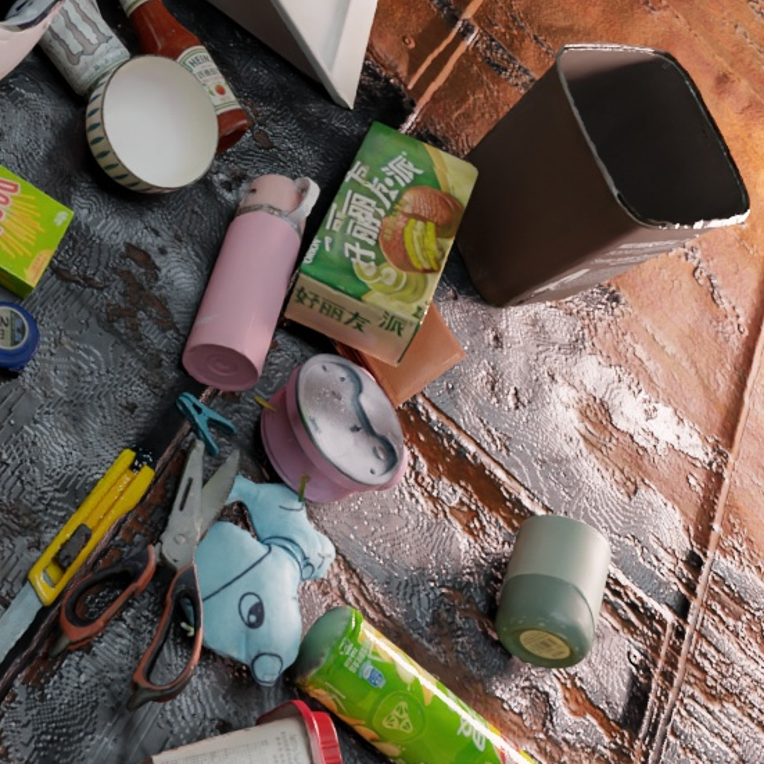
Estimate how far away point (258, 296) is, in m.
1.04
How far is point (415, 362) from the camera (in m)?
1.15
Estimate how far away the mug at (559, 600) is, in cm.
108.7
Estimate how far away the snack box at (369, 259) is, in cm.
115.1
